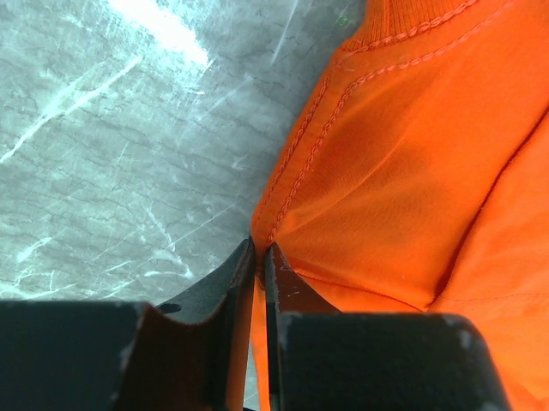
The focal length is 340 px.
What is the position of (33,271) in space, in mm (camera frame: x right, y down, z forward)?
(-121, 32, 167)

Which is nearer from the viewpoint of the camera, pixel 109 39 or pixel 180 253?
pixel 109 39

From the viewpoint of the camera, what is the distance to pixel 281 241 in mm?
149

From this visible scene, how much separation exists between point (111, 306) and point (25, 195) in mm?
137

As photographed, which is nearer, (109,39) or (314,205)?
(109,39)

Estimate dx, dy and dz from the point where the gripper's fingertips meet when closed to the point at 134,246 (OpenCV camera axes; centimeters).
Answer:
(-5.9, 0.0, 0.7)

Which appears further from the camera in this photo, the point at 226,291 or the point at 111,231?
the point at 111,231

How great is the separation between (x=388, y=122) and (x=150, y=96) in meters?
0.083

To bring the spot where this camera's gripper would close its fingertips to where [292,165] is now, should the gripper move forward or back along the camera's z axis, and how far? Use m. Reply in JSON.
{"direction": "back", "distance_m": 0.022}

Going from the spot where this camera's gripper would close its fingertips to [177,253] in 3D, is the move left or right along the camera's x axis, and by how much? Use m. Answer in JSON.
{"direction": "left", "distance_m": 0.040}

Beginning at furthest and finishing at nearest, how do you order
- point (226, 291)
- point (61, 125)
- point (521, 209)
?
1. point (521, 209)
2. point (61, 125)
3. point (226, 291)

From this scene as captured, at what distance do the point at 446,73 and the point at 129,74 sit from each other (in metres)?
0.104

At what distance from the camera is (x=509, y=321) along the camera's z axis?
0.192 meters

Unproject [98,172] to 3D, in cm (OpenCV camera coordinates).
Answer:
(-6.9, -1.4, 13.2)

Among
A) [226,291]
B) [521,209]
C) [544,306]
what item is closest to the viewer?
[226,291]

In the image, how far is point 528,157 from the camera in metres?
0.126

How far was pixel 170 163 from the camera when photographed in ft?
0.426

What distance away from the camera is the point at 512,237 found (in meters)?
0.150

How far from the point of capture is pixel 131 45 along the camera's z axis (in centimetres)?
10.4

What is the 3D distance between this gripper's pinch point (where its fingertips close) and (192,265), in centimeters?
3.9

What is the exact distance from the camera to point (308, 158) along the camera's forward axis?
0.126 metres

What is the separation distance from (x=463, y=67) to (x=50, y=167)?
0.154 meters

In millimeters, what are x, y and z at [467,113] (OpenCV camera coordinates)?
(69, -34, 118)

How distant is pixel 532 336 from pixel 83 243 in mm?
258

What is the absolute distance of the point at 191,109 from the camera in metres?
0.117

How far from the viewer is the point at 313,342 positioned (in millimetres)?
32

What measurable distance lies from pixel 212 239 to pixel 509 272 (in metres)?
0.145
